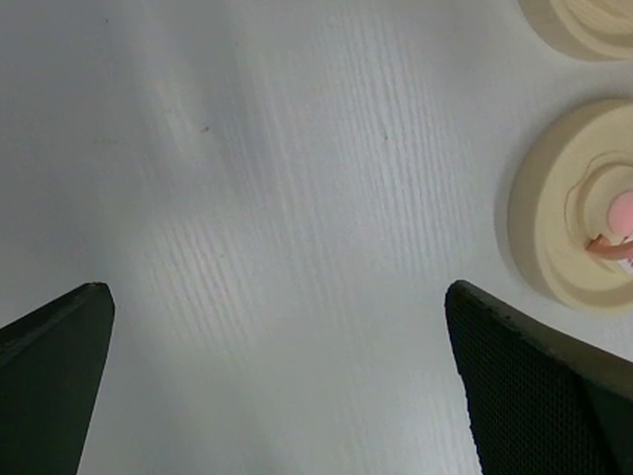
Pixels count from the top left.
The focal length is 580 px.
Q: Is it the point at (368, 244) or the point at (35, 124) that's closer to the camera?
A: point at (35, 124)
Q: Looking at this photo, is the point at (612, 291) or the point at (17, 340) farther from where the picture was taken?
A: point at (612, 291)
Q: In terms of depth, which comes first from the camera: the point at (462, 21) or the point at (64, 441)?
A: point at (64, 441)
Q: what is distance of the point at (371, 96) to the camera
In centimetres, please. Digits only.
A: 27.1
